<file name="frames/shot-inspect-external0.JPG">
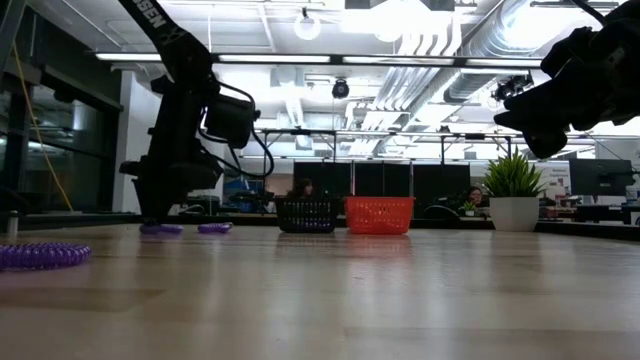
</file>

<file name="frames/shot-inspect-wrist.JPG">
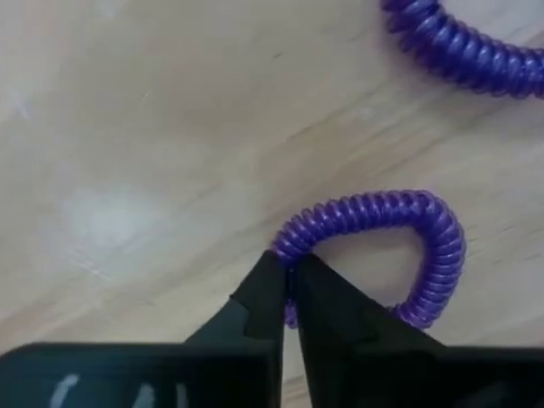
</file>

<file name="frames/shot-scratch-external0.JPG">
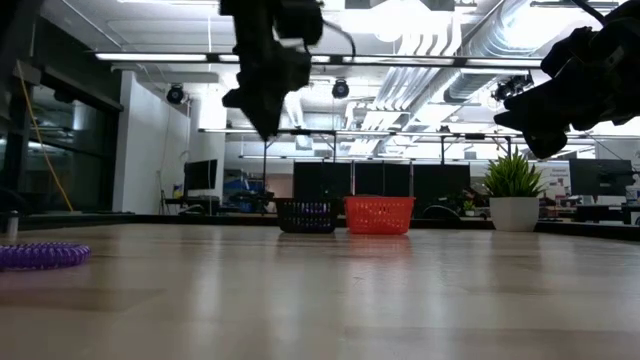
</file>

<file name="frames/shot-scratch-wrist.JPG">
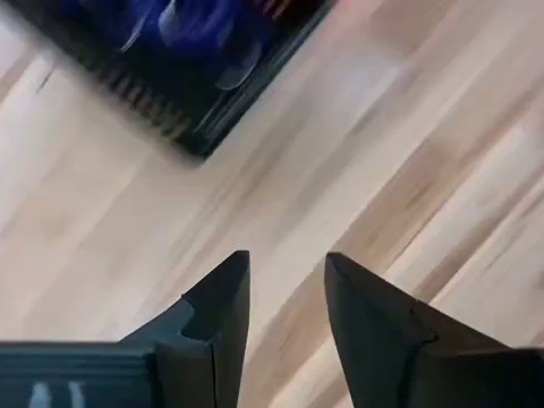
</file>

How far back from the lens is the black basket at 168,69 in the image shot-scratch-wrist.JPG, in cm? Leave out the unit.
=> 21.5
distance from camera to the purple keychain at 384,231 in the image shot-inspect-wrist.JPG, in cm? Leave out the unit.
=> 9.8
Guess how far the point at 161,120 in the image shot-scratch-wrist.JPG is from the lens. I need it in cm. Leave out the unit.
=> 17.9
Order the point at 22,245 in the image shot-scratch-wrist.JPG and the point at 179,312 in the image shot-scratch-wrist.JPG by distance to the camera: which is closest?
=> point at 179,312 in the image shot-scratch-wrist.JPG
